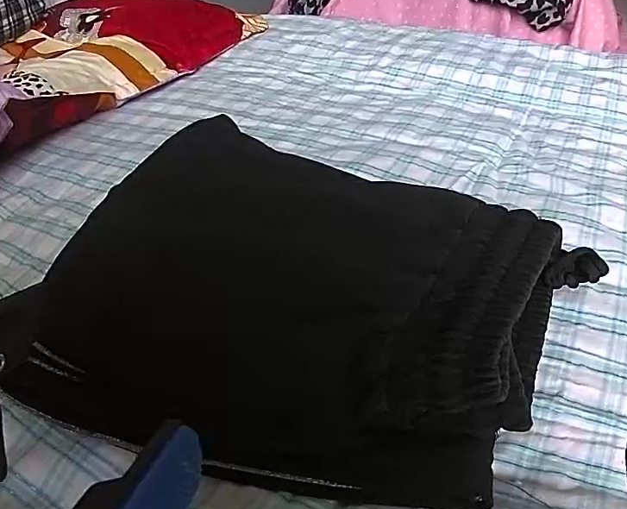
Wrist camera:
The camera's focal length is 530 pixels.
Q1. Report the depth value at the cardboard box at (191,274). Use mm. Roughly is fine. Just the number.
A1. Not in frame.

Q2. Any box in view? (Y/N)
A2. N.

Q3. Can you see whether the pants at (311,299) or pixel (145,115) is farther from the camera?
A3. pixel (145,115)

